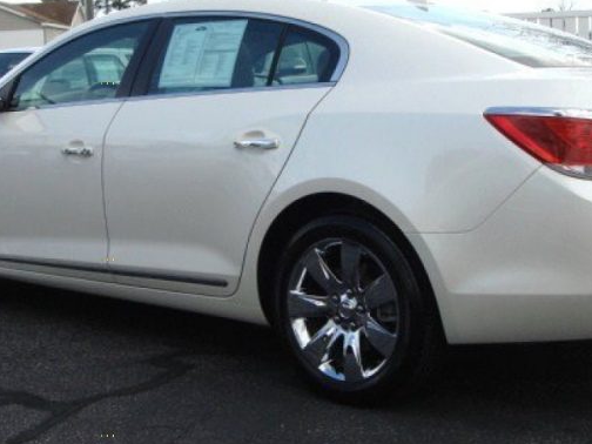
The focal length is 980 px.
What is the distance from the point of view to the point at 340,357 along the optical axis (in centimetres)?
376

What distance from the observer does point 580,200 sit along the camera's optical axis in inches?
123

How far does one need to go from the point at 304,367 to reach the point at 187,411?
0.48 meters

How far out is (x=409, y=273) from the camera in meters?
3.46

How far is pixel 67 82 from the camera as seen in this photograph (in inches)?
195

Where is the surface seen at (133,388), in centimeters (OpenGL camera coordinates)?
(-67, -69, -409)

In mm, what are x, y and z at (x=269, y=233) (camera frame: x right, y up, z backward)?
(-105, -44, -3914)

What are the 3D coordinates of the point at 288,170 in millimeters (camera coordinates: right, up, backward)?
(-29, 198, -3784)

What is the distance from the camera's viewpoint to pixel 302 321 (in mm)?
3852

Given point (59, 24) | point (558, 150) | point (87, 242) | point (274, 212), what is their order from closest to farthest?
point (558, 150), point (274, 212), point (87, 242), point (59, 24)

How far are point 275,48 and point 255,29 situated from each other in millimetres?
167

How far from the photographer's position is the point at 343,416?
3.67 metres

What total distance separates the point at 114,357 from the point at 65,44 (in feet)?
5.36

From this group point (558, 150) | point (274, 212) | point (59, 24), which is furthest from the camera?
point (59, 24)

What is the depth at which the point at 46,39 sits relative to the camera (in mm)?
50238

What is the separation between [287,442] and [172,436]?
426 mm

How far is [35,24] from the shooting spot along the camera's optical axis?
50117 millimetres

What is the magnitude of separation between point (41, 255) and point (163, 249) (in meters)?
0.91

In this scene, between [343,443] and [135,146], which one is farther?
[135,146]

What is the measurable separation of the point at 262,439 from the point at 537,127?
4.74 feet

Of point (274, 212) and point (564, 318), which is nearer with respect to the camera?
point (564, 318)

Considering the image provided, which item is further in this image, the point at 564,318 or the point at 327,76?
the point at 327,76

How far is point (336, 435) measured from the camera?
3.49m
